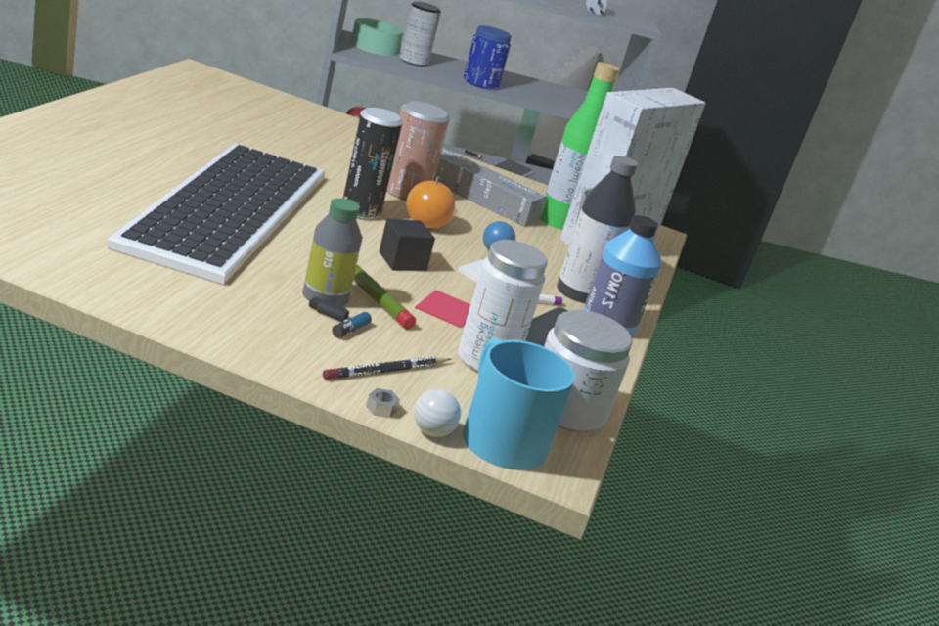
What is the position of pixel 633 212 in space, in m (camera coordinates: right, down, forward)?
(0.194, -0.119, 1.226)

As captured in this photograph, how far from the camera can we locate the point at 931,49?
340.2 cm

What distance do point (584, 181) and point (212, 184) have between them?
481 millimetres

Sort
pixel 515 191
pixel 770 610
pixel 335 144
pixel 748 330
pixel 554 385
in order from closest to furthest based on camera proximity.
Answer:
pixel 554 385
pixel 515 191
pixel 335 144
pixel 770 610
pixel 748 330

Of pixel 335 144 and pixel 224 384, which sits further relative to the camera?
pixel 335 144

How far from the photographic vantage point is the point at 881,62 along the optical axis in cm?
342.1

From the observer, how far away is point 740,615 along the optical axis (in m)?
1.892

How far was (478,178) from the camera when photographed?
1.453 m

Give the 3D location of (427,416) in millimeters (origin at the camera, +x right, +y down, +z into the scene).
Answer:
(-37, 91, 918)

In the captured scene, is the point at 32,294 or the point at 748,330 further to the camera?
the point at 748,330

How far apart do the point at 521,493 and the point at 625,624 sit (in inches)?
38.88

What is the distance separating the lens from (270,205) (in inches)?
49.06

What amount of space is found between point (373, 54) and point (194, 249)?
1.210 meters

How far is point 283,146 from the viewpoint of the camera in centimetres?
147.3

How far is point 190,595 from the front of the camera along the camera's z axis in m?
1.605

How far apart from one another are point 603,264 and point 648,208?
0.957 feet

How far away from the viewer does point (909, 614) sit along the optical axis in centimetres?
202.1
